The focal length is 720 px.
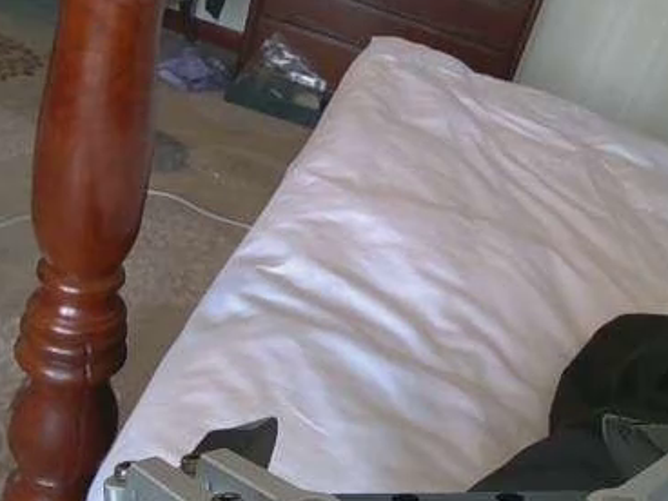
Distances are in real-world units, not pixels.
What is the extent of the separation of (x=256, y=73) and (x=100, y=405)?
8.009 ft

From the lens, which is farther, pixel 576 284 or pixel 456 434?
pixel 576 284

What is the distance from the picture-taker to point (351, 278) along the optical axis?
2.120ft

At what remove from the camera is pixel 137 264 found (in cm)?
173.0

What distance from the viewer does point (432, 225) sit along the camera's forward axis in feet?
2.534

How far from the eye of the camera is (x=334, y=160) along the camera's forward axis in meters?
0.897

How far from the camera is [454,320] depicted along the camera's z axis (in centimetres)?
63.2

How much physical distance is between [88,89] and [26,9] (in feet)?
9.596

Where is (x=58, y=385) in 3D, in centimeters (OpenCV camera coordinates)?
(-26.6, 13.3, 72.2)

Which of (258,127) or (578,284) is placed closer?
(578,284)

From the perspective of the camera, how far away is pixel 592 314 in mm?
715

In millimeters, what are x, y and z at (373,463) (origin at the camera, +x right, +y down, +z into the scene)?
(25, 134, 445)

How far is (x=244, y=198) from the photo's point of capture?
219.0 centimetres

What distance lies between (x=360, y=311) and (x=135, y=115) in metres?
0.253

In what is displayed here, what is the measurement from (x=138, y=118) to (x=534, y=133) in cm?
88.9

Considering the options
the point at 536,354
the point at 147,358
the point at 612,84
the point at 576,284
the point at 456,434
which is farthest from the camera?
the point at 612,84

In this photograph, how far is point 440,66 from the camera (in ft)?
5.165

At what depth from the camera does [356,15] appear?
3.033 meters

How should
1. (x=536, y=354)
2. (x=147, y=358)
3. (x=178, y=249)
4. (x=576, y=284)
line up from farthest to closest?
(x=178, y=249) > (x=147, y=358) > (x=576, y=284) > (x=536, y=354)

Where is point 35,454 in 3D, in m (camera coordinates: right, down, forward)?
(-0.305, 0.211, 0.761)

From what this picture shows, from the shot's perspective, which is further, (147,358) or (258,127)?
(258,127)

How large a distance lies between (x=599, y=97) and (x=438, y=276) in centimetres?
317.4

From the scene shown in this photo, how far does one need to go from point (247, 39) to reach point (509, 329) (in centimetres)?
274.0
